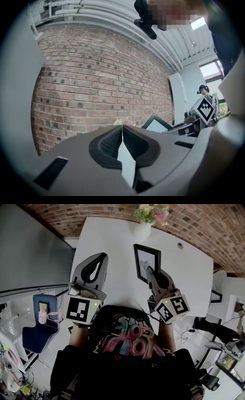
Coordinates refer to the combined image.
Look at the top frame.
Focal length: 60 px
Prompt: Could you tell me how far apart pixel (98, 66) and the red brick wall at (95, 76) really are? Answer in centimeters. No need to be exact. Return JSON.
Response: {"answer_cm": 12}

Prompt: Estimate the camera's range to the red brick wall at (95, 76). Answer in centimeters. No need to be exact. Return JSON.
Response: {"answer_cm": 50}

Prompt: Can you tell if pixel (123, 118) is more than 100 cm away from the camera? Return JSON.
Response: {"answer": false}

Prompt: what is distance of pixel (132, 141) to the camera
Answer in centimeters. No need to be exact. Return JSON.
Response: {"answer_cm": 7}

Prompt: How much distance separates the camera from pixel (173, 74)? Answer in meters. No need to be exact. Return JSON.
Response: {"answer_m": 1.20}

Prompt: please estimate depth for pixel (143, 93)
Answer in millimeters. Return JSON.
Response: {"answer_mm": 753}

